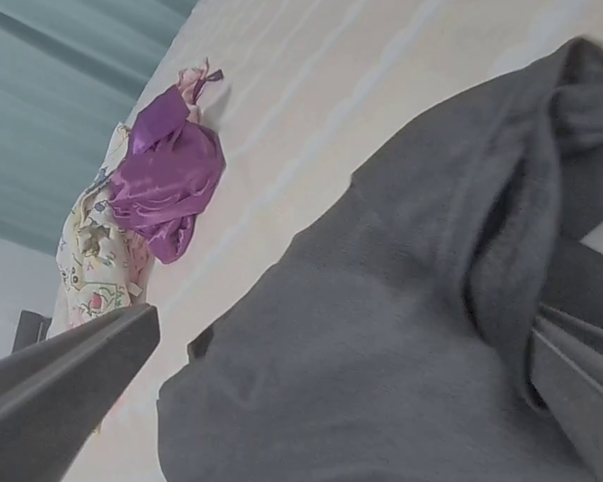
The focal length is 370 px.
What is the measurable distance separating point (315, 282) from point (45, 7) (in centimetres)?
174.1

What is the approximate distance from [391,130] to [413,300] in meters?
0.098

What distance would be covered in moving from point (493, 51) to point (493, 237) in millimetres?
96

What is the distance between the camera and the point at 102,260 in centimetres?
42.7

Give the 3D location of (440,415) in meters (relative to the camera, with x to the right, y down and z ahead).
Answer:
(0.040, 0.054, 0.107)

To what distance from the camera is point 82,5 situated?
3.848ft

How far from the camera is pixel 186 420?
220mm

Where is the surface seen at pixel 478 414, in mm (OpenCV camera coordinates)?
(49, 52, 100)

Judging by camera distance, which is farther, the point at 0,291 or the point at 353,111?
the point at 0,291

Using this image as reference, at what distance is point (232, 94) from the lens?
400 millimetres

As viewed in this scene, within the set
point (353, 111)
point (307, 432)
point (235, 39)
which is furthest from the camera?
point (235, 39)

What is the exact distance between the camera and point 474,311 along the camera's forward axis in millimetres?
110

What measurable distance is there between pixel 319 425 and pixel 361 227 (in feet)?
0.263

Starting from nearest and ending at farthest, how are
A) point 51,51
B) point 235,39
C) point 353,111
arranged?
point 353,111, point 235,39, point 51,51

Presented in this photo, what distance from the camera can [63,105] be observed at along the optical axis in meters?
1.540

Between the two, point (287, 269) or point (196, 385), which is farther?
point (196, 385)

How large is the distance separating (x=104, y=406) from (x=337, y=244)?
10.6 centimetres

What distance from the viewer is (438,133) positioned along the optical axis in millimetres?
132

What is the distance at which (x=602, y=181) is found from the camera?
9.3cm

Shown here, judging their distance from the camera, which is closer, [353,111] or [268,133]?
[353,111]

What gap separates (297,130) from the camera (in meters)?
0.263

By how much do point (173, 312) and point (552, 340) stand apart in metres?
0.338

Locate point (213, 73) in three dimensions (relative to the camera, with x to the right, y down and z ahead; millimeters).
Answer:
(-127, -228, 466)
